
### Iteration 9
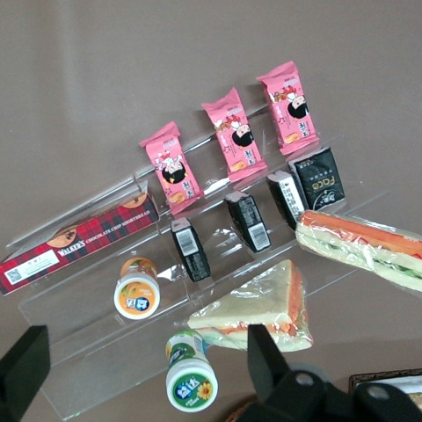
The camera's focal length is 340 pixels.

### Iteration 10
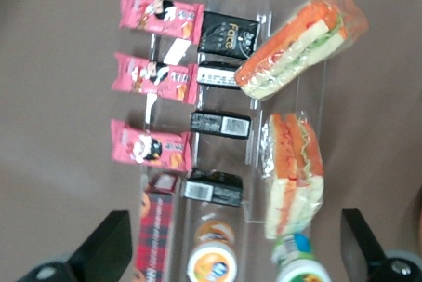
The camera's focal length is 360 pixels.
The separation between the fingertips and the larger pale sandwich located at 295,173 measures 8 inches.
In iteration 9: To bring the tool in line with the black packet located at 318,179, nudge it right.
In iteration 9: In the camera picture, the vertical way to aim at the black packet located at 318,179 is up.
